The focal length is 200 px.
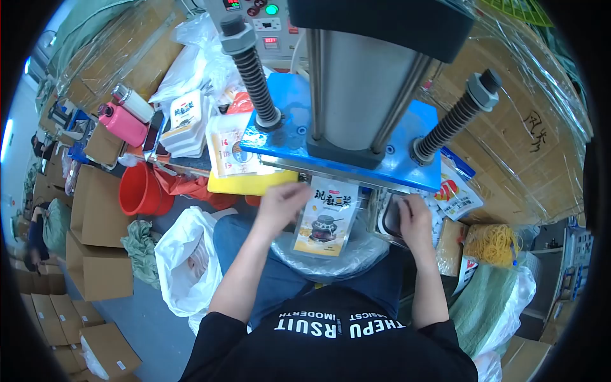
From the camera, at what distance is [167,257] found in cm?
63.5

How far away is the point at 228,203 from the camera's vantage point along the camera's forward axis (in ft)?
3.664

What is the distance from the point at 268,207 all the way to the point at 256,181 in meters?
0.108

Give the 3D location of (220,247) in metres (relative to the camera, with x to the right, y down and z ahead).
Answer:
(-0.219, 0.162, 0.485)

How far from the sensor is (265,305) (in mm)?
417

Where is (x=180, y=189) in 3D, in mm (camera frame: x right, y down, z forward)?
(-499, 9, 702)

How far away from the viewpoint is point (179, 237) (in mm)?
669

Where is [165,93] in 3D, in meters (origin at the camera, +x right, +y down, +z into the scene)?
(-0.451, -0.314, 0.484)

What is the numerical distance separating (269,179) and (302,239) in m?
0.142

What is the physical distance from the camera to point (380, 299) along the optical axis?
41.8 centimetres

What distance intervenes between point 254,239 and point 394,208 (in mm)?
297

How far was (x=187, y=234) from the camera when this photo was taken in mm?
678

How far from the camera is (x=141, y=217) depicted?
1.236 m

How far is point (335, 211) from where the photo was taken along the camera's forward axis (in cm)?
35.2

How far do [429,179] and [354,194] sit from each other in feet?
0.613

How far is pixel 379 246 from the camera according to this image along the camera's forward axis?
0.463 metres
